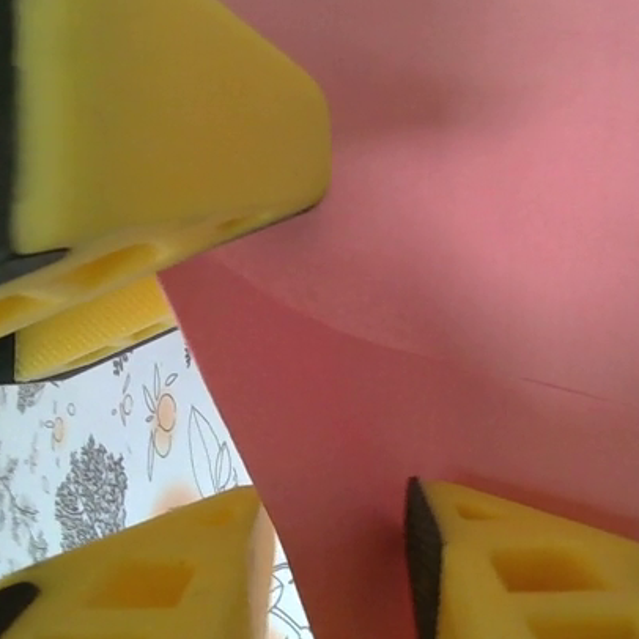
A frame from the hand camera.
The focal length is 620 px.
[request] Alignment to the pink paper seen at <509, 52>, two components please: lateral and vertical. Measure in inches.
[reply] Right by 1.1 in, up by 2.4 in.
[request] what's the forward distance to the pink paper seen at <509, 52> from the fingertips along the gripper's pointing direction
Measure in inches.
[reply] 1.7 in.
